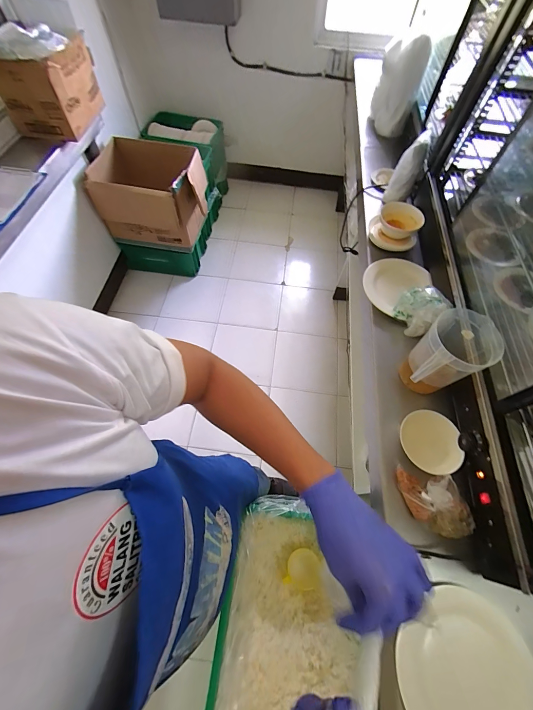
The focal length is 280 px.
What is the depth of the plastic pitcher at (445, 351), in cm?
67.7
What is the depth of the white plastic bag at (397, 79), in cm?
120.9
